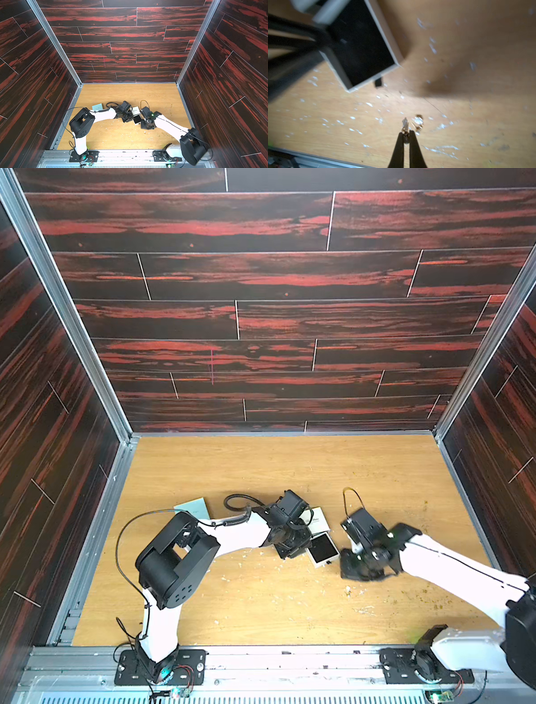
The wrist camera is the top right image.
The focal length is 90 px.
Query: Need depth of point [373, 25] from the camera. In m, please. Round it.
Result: 0.09 metres.
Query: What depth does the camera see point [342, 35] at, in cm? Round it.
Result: 10 centimetres.
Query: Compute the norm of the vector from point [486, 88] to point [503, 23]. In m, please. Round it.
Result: 0.06 metres.
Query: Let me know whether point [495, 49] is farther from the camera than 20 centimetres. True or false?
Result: False.
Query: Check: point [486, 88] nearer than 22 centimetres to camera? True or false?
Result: True.
